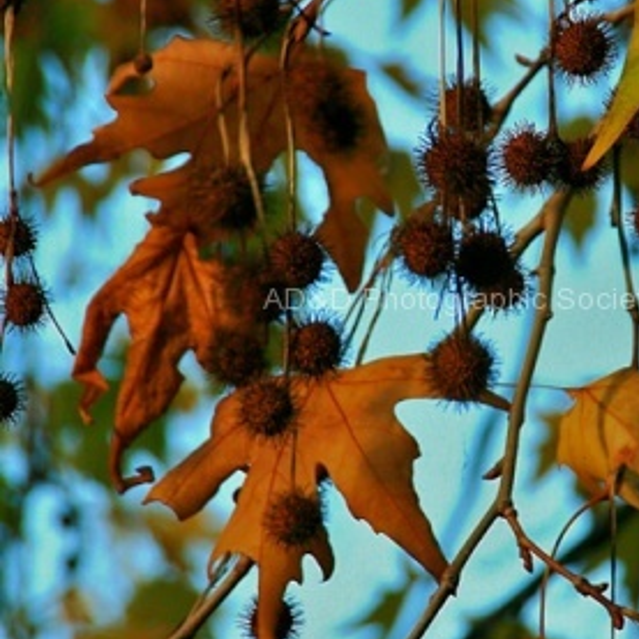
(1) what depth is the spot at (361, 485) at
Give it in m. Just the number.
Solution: 1.071
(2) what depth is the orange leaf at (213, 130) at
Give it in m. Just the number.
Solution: 1.122
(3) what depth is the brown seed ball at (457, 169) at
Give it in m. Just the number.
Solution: 1.003
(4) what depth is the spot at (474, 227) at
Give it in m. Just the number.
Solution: 1.020
